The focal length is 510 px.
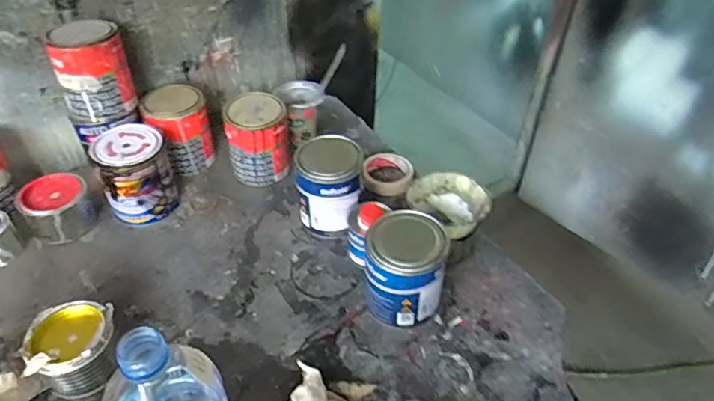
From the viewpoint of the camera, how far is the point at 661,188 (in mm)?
1517

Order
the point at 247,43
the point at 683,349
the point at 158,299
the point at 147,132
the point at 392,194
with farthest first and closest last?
the point at 683,349, the point at 247,43, the point at 392,194, the point at 147,132, the point at 158,299

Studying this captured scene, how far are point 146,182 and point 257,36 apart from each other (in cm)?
41.9

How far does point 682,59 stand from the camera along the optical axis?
1296 mm

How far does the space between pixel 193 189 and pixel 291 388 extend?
42.9cm

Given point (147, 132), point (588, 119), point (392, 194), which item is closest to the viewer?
point (147, 132)

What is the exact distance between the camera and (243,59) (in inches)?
42.11

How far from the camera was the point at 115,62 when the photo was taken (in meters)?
0.832

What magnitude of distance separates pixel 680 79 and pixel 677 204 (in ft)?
1.298

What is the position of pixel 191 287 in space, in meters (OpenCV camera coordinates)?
(-0.249, 0.132, 0.774)

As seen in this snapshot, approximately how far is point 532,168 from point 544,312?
3.977ft

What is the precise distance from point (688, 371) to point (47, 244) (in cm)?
189.8

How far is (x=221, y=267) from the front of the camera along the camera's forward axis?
80.6cm

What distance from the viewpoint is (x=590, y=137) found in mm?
1623

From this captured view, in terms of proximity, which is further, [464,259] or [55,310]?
[464,259]

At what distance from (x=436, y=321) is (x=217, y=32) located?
0.688 m

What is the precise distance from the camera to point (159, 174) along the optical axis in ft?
2.691

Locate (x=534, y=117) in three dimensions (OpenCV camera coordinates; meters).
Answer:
(0.630, -0.297, 1.825)

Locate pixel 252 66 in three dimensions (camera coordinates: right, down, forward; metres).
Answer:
(-0.222, -0.284, 1.091)

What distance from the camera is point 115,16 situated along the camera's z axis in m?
0.881

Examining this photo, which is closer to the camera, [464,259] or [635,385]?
[464,259]

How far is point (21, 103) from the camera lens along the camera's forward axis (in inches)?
34.88

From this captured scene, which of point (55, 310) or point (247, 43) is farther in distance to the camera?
point (247, 43)
